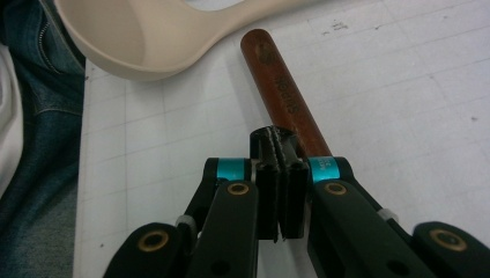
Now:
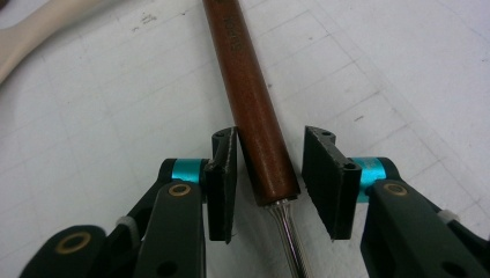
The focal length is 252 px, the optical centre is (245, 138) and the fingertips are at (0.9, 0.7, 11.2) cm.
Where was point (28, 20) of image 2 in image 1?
[238, 6]
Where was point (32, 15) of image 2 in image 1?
[242, 3]
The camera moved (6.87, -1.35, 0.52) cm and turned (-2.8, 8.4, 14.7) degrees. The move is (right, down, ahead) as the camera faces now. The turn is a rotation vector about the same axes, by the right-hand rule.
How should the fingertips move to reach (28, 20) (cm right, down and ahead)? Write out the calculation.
Same point in image 1: (238, 6)
Lens distortion: small
With the camera's turn undone = (238, 6) rotated by (2.8, -8.4, -14.7) degrees = (163, -2)
Shift in x = 163 - 28 = 135 px
Pixels from centre = 163 - 245 = -82 px
Depth = (focal length * move right - pixels from centre * move ahead) / shift = (252 * 6.87 - (-82) * 0.52) / 135 = (1731.24 - (-42.64)) / 135 = 1773.88 / 135 = 13.1 cm
Right of the camera = (x - centre x) * depth / focal length = (28 - 245) * 13.1 / 252 = -11.3 cm
Down from the camera = (y - centre y) * depth / focal length = (20 - 138) * 13.1 / 252 = -6.1 cm
Offset = (right, down, depth) - fingertips = (-11.3, -6.1, 13.1) - (0.9, 0.7, 11.2) = (-12.2, -6.8, 1.9) cm
Between the fingers? no
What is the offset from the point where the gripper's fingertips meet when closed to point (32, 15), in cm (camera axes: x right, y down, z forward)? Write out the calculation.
Same point in image 1: (242, 3)
Lens distortion: small
With the camera's turn undone = (242, 3) rotated by (2.8, -8.4, -14.7) degrees = (167, -6)
Shift in x = 167 - 32 = 135 px
Pixels from centre = 167 - 245 = -78 px
Depth = (focal length * move right - pixels from centre * move ahead) / shift = (252 * 6.87 - (-78) * 0.52) / 135 = (1731.24 - (-40.56)) / 135 = 1771.8 / 135 = 13.1 cm
Right of the camera = (x - centre x) * depth / focal length = (32 - 245) * 13.1 / 252 = -11.1 cm
Down from the camera = (y - centre y) * depth / focal length = (15 - 138) * 13.1 / 252 = -6.4 cm
Offset = (right, down, depth) - fingertips = (-11.1, -6.4, 13.1) - (0.9, 0.7, 11.2) = (-12.0, -7.1, 1.9) cm
Between the fingers? no
